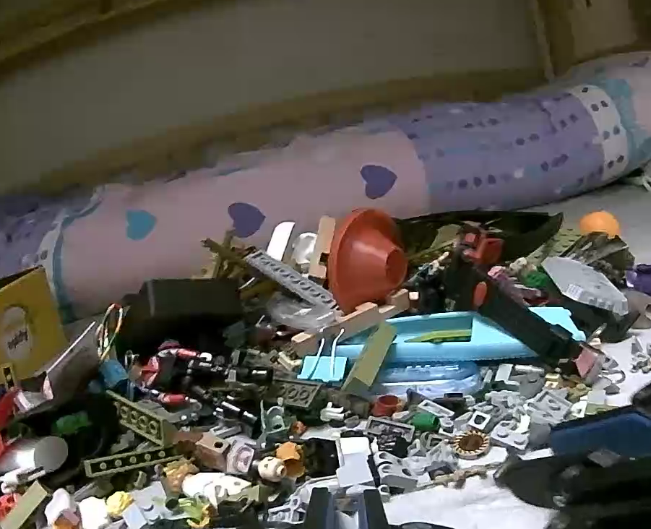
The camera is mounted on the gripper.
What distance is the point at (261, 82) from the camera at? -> Around 1.487 m.
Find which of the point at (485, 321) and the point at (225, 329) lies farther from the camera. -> The point at (225, 329).
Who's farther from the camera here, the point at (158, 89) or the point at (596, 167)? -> The point at (158, 89).
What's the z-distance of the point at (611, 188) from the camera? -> Around 0.743 m.
